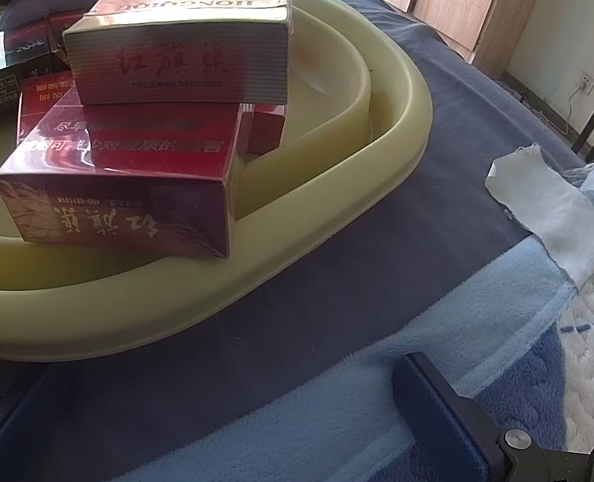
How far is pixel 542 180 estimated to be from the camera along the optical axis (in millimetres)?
261

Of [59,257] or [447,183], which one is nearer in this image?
[59,257]

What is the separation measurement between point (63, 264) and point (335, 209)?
0.09m

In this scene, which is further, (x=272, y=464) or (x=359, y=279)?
(x=359, y=279)

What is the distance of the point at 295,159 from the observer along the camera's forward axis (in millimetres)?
143

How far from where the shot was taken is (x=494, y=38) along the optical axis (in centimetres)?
159.6

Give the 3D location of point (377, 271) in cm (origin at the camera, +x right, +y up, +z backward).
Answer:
(3.8, -1.4, -18.6)

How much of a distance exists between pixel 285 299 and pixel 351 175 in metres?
0.06

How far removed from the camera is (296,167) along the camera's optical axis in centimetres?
14.3

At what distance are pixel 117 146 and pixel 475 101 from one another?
0.32 metres

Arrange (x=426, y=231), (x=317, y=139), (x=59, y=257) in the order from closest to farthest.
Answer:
(x=59, y=257)
(x=317, y=139)
(x=426, y=231)

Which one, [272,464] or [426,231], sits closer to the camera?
[272,464]

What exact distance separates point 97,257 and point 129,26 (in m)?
0.07

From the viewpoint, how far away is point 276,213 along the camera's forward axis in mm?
117

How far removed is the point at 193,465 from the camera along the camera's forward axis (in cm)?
11.6

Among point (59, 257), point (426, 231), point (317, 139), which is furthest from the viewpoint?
point (426, 231)

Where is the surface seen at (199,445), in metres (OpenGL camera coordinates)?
(-0.031, -0.071, -0.122)

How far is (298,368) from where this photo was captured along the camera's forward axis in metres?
0.15

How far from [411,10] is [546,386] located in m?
2.10

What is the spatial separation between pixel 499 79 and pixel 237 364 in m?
2.28

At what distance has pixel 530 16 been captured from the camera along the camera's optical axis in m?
1.60

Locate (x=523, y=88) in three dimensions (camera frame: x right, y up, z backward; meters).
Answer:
(1.272, 0.808, -1.804)

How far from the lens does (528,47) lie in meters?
1.70
